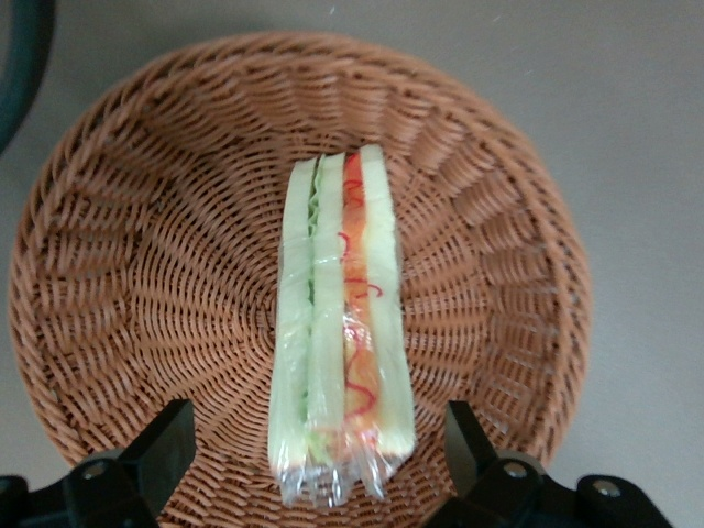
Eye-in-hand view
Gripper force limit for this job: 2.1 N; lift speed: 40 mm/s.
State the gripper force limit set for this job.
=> 2.1 N
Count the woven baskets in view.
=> There is one woven basket.
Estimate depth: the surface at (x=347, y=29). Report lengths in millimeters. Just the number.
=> 232
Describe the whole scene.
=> A round woven wicker basket sits on a plain grey surface, with a sandwich in clear wrapping lying inside it. The sandwich has white bread with green and orange-red fillings. Two black gripper fingers reach in from the bottom corners, and part of a dark teal curved object shows at the top left.
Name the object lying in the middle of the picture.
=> A wrapped sandwich
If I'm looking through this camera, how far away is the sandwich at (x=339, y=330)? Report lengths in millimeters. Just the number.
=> 154
